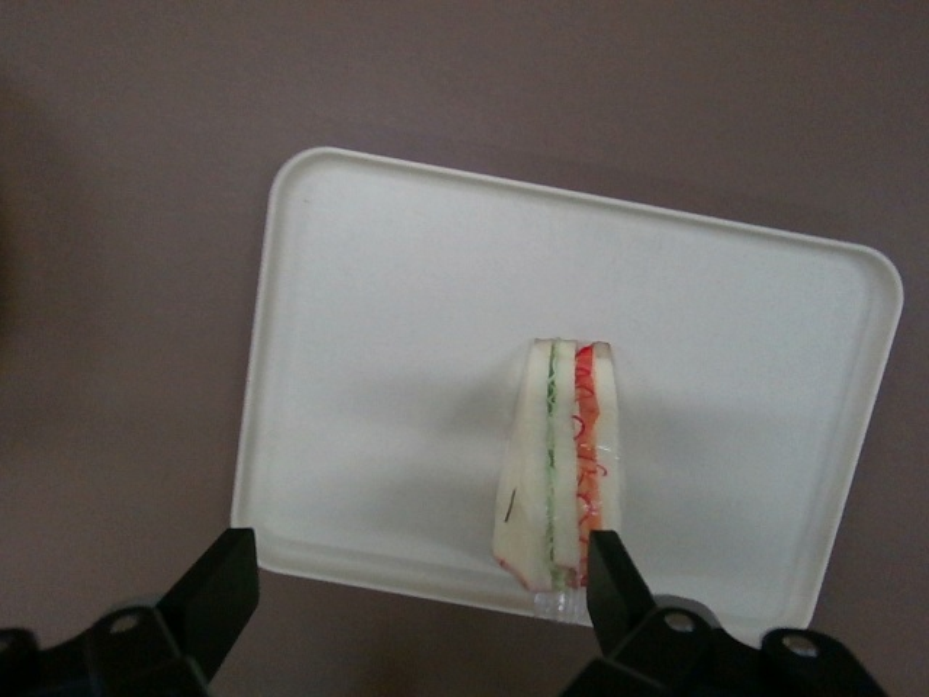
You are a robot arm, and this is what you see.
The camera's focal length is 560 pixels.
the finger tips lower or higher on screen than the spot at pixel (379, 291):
Lower.
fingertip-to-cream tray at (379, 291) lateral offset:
Left: 1.6 inches.
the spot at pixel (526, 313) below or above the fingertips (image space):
Above.
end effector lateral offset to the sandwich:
Right: 2.5 inches.
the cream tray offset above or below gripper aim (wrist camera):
Up: 2.4 inches.
